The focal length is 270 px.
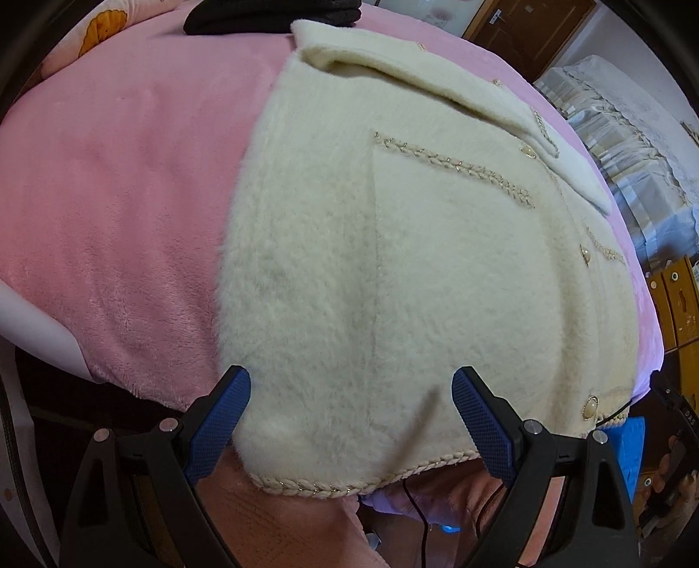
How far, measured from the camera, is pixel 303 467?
3.64 inches

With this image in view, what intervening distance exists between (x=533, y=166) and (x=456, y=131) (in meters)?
0.103

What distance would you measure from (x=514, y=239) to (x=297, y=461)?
173mm

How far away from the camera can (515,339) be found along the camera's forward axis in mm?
131

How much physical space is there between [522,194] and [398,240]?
0.440ft

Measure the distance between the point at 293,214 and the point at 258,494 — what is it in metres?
0.126

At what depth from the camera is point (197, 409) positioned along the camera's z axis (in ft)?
0.234

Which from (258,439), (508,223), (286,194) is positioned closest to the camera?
(258,439)

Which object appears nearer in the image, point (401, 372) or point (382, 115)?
point (401, 372)

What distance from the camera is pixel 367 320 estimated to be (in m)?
0.111

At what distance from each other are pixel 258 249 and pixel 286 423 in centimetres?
7.2

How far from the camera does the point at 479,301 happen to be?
12.8 cm

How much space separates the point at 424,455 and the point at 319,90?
0.798 feet

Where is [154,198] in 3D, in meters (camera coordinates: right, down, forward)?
(-0.102, -0.046, 0.109)

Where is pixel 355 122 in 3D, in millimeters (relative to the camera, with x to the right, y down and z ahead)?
(4, -103, 150)

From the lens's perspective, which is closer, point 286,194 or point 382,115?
point 286,194

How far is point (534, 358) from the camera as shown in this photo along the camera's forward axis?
134 millimetres

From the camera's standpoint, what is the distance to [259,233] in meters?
0.108

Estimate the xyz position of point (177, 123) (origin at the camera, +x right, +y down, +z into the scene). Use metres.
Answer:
(-0.117, -0.112, 0.132)

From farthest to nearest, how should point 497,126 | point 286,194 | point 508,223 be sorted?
point 497,126 → point 508,223 → point 286,194

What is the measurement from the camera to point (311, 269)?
11.0cm

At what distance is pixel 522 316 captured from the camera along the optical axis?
0.446ft
